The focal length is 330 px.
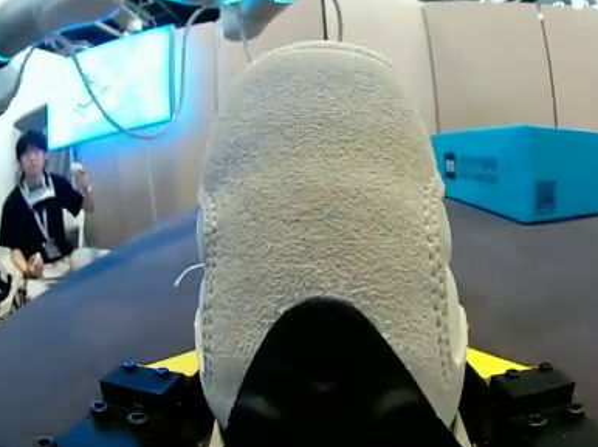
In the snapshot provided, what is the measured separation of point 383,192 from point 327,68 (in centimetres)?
4.0

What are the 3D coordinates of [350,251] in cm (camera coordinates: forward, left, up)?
(7.6, -1.2, -0.7)

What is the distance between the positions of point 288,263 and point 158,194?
6.863ft

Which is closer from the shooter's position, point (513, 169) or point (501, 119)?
point (513, 169)

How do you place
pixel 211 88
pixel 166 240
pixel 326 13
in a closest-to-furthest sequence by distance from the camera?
1. pixel 166 240
2. pixel 326 13
3. pixel 211 88

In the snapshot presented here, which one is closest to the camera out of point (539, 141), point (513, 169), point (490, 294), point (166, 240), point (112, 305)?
point (490, 294)

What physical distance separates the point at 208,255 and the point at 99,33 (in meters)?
2.781

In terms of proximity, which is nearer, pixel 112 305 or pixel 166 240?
pixel 112 305

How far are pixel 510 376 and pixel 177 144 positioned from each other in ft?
6.855

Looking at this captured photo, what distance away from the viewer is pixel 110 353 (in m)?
0.186

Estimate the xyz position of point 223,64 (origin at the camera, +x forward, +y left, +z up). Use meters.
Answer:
(1.827, 0.490, 0.987)

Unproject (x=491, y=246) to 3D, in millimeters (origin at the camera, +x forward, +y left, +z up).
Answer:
(314, -211, -25)

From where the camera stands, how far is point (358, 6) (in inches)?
60.08

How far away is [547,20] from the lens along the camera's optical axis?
1316 mm

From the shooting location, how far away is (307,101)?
8.5cm

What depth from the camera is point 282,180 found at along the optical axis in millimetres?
82

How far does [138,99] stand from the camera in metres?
1.764

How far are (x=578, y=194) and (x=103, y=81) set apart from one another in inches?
93.71

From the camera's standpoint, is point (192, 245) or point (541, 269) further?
point (192, 245)

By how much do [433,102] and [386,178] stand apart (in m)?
1.989

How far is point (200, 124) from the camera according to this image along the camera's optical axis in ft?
6.235

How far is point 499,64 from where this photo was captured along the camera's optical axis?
60.63 inches

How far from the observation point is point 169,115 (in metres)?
1.804
